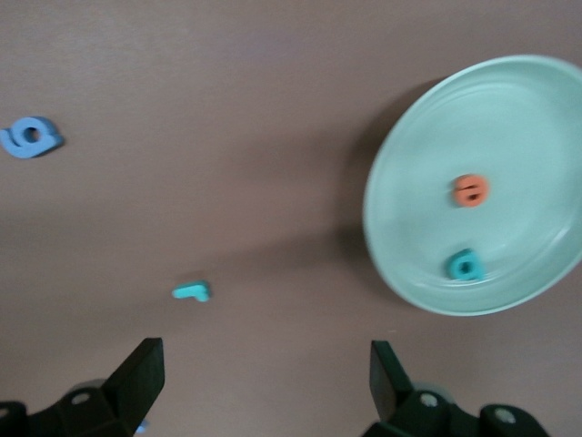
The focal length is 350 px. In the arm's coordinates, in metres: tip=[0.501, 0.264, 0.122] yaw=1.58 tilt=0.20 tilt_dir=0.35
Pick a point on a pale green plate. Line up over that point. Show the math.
Pale green plate: at (502, 122)
Spot straight below the gripper: (267, 245)
Error right in the picture: about 0.179 m
Error up in the picture: about 0.095 m
Picture right, in the arm's axes = (cos(yaw), sin(yaw)) = (cos(1.58), sin(1.58)) = (-0.009, 1.000)
Picture up, in the arm's axes = (-sin(yaw), cos(yaw)) = (-1.000, -0.009)
Move = error right * picture right + error up * picture up = 0.179 * (-0.009, 1.000) + 0.095 * (-1.000, -0.009) = (-0.097, 0.178) m
Target = tip + move = (0.501, 0.264) + (-0.097, 0.178) = (0.404, 0.442) m
Length of the move = sqrt((-0.097)^2 + 0.178^2) = 0.203 m
Lined up before the move (within 0.02 m)? 0.203 >= 0.02, so no
